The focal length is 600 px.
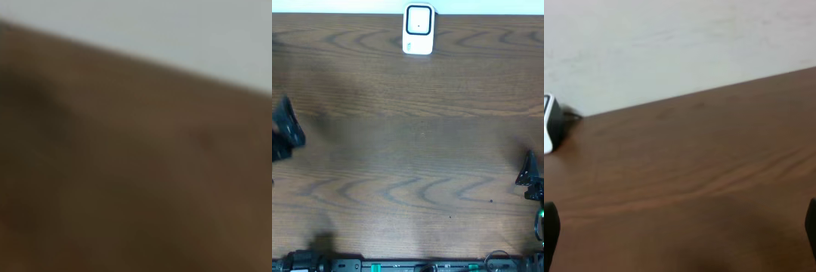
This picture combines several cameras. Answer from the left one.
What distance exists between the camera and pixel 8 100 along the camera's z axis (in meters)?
0.656

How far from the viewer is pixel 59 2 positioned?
69.3cm

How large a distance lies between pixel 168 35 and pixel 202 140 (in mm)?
130

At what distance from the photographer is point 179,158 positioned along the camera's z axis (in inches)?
24.49

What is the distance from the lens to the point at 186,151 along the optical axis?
63.1 centimetres

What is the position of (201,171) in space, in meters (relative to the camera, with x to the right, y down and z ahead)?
(0.068, 0.036, 0.613)

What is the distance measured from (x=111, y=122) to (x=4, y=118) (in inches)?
4.35

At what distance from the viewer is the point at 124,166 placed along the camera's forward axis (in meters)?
0.610

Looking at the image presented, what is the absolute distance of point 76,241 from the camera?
1.800 ft

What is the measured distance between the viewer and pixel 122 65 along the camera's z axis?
71.0 cm

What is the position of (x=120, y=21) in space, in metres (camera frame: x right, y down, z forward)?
(-0.017, -0.133, 0.687)

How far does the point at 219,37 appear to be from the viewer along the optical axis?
2.165 ft

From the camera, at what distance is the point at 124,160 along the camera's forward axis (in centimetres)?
61.6

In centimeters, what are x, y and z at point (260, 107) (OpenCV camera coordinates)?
(14.5, -3.4, 68.4)
